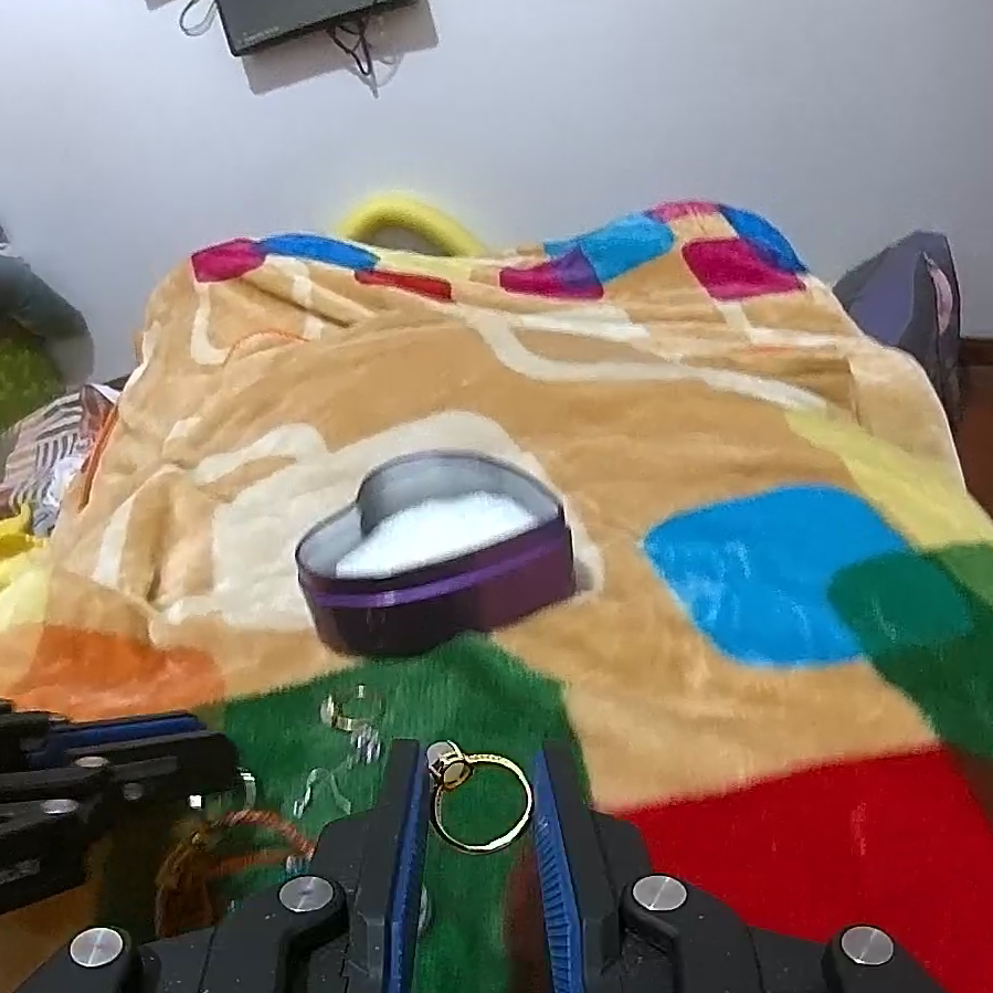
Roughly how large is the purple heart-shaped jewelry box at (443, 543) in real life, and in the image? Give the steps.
Real size ~ 9.9 cm
Edge pixels: (301, 587), (562, 508)
Apparent size = sqrt((562 - 301)**2 + (587 - 508)**2) = 273 px
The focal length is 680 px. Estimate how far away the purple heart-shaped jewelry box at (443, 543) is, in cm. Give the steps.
Distance from the camera = focal length * real size / apparent size = 680 * 9.9 / 273 = 24.7 cm
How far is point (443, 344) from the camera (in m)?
0.407
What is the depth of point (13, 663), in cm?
24.5
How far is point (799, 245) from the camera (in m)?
1.245
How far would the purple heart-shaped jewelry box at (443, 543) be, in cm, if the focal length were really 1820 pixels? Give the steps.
Distance from the camera = focal length * real size / apparent size = 1820 * 9.9 / 273 = 66.0 cm
